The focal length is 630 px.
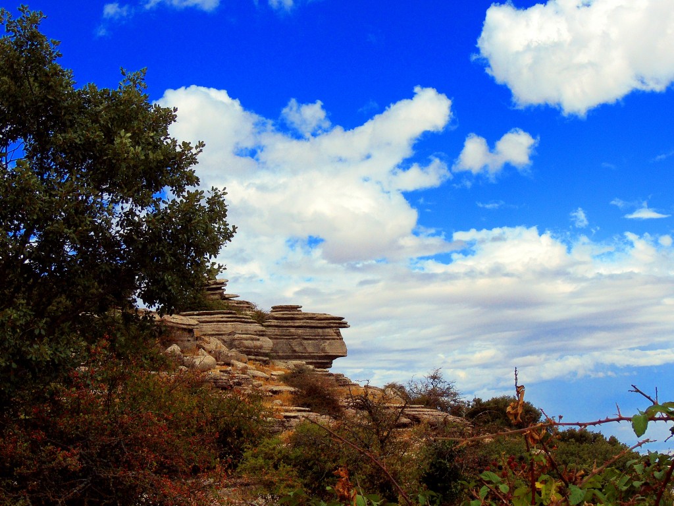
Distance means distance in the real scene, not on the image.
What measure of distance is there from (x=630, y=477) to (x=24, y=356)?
10515 millimetres

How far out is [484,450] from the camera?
653 inches

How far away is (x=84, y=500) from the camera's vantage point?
11.1 meters

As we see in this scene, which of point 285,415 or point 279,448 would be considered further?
point 285,415

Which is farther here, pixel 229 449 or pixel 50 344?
pixel 229 449

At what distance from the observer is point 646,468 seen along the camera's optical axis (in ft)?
6.67

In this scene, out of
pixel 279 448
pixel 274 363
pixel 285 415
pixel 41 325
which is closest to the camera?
pixel 41 325

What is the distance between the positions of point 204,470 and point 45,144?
7.85 m

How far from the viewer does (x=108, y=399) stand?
43.8ft

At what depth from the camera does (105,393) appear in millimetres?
13945

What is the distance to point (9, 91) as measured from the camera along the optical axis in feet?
39.2

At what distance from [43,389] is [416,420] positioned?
613 inches

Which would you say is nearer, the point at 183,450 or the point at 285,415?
the point at 183,450

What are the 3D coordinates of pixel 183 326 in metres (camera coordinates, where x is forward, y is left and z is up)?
(32.59, 7.99, -3.82)

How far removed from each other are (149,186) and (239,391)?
26.2 ft

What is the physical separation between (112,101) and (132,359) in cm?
576

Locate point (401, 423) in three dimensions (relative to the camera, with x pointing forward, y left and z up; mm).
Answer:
(22766, -2356, -6182)

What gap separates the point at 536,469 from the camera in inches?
92.7

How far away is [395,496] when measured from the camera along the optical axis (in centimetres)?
1416

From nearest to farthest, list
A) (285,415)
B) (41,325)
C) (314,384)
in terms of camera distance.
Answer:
1. (41,325)
2. (285,415)
3. (314,384)

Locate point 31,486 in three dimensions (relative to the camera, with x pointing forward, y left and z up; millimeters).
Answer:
(10969, 5340, -4085)

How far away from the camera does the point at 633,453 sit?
2.69 m

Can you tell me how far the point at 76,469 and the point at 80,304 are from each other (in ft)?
10.4
